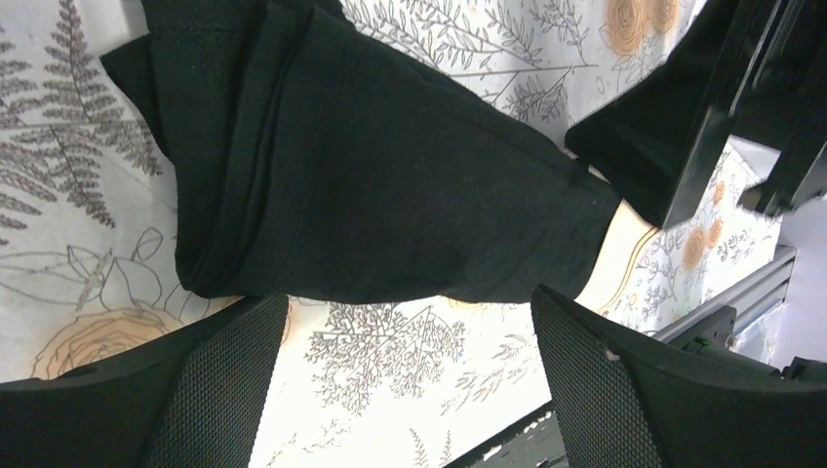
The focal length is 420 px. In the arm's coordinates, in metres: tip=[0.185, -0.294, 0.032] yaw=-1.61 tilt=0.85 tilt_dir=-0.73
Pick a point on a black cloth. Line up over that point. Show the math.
Black cloth: pixel (372, 192)
Going straight down, the gripper lands at: (382, 277)
Error right in the picture ≈ -0.004 m
Error up in the picture ≈ 0.034 m
Picture right, in the arm's axes = (cos(yaw), sin(yaw)) = (cos(-1.61), sin(-1.61)) = (-0.039, -0.999)
Picture up, in the arm's axes = (-sin(yaw), cos(yaw)) = (0.999, -0.039)
Move = error right × picture right + error up × picture up = -0.004 × (-0.039, -0.999) + 0.034 × (0.999, -0.039) = (0.034, 0.003) m
Goal = tip + move = (0.185, -0.294) + (0.034, 0.003) = (0.219, -0.291) m
Length of the move = √(0.034² + 0.003²) = 0.034 m
Lined up to begin with (within 0.02 m)? 0.034 ≥ 0.02, so no
